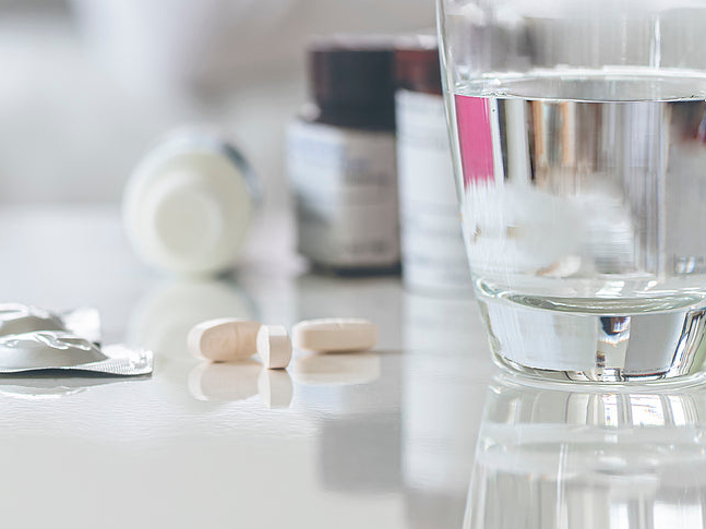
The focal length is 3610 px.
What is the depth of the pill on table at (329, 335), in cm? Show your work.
Edges: (291, 336), (377, 335)
Actual size ~ 2.2 cm
Size in pixels = sqrt((377 - 291)**2 + (336 - 335)**2) = 86 px
Distance from the camera = focal length * actual size / size in pixels = 3610 * 2.2 / 86 = 92.3 cm
